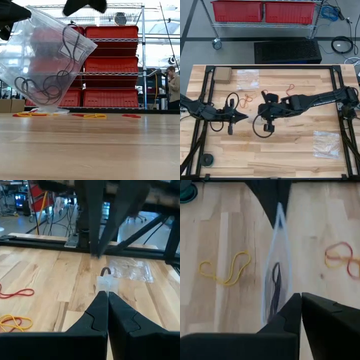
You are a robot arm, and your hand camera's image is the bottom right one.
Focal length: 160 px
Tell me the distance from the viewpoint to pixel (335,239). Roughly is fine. Pixel (335,239) sits about 37 centimeters away.
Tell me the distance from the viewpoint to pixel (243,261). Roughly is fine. Pixel (243,261) sits about 35 centimeters away.
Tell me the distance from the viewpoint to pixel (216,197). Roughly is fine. Pixel (216,197) sits about 41 centimeters away.
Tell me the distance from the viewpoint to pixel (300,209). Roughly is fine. Pixel (300,209) sits about 40 centimeters away.
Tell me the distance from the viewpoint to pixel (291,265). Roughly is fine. Pixel (291,265) sits about 35 centimeters away.
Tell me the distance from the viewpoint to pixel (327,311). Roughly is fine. Pixel (327,311) sits about 7 centimeters away.
